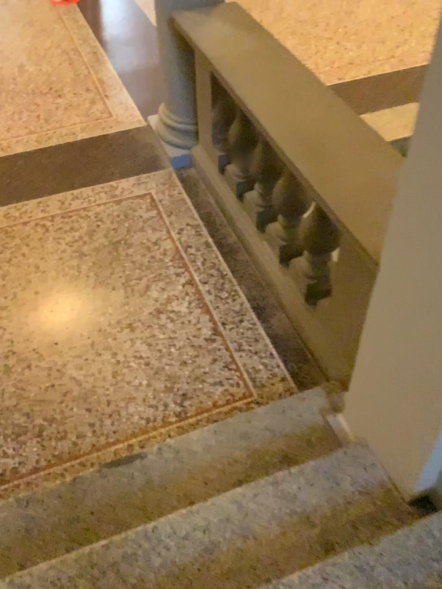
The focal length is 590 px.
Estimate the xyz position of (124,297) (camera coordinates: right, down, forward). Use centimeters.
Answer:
(-47, 2, 288)

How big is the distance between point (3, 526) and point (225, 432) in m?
0.82

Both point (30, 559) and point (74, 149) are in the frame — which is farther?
point (74, 149)

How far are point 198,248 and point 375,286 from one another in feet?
5.38

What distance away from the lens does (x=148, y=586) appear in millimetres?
1664

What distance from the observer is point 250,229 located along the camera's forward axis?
3024 mm

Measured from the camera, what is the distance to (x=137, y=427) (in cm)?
237

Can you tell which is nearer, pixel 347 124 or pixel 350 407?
pixel 350 407

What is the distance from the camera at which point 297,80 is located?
98.1 inches

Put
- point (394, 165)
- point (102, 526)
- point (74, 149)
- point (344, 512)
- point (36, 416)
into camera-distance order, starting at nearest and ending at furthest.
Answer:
point (344, 512)
point (102, 526)
point (394, 165)
point (36, 416)
point (74, 149)

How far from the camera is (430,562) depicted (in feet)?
5.00

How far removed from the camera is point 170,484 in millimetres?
2010

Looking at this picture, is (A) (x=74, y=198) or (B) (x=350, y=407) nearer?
(B) (x=350, y=407)

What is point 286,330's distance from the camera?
267 cm

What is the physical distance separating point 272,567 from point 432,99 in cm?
128

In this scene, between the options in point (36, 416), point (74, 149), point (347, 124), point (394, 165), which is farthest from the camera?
point (74, 149)

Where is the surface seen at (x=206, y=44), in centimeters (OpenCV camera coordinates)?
(-7, -116, 274)

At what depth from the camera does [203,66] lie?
3.08 metres

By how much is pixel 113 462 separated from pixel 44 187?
1965 millimetres

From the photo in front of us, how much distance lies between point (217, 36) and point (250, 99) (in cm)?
66

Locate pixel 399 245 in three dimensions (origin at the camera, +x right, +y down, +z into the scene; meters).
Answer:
(0.44, -0.12, 1.44)

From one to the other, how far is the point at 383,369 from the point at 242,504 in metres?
0.59

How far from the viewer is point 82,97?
435 cm
